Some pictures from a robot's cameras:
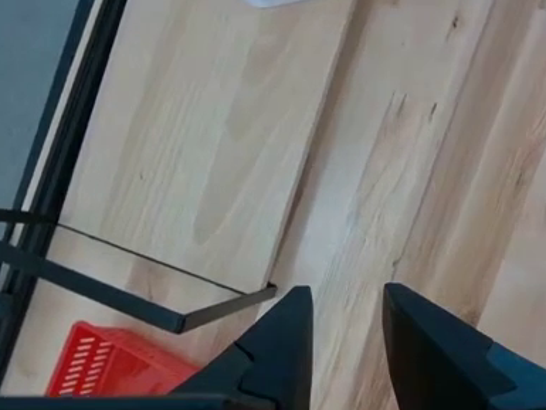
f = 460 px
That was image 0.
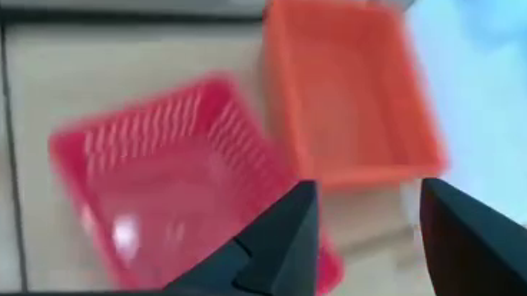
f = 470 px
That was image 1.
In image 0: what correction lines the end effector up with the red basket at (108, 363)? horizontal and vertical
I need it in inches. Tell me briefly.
I'd say 7.6 inches left and 8.3 inches down.
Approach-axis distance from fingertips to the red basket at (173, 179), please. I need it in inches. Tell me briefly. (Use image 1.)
7.5 inches forward.
